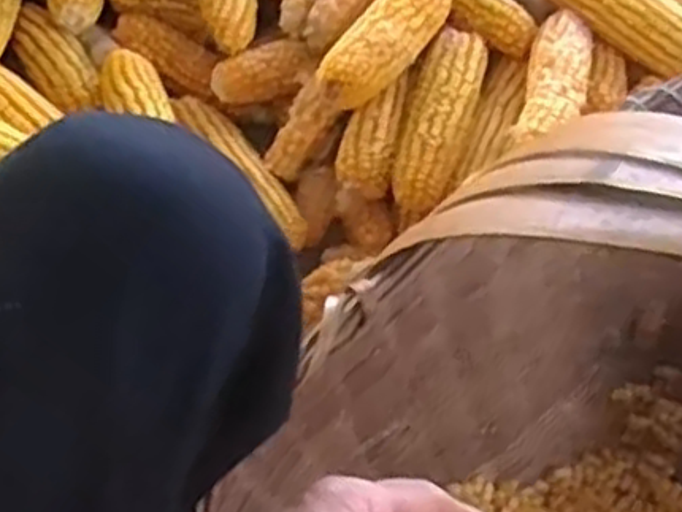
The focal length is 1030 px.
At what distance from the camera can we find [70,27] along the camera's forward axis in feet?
2.868

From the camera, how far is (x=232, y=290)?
13.24 inches

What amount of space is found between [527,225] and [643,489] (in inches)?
14.47

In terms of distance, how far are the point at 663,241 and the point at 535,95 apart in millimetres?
408

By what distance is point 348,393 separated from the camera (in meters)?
0.600

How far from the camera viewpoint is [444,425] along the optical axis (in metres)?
0.679

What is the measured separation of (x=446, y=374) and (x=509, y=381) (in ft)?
0.188

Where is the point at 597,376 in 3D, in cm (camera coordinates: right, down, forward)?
(18.5, 8.7, 73.7)

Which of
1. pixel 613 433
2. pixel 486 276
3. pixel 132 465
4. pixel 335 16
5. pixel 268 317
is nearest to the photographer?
pixel 132 465

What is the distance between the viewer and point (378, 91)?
0.802m

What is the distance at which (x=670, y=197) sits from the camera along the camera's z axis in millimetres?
390

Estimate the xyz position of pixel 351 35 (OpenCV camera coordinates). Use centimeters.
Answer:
(0.8, -16.9, 79.0)

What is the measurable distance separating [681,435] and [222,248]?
0.513 meters

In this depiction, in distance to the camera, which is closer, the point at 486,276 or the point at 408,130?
the point at 486,276

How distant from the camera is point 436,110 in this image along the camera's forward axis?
31.07 inches

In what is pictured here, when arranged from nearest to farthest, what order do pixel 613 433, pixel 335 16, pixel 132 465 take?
pixel 132 465 < pixel 613 433 < pixel 335 16

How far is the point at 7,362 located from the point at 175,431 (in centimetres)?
6.0

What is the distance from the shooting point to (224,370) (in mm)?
352

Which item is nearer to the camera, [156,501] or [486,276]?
[156,501]

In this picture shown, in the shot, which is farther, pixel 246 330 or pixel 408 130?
pixel 408 130

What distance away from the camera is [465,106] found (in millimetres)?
801

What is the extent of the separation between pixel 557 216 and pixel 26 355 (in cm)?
21.6

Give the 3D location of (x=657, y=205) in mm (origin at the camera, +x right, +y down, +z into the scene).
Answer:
(121, -19, 392)
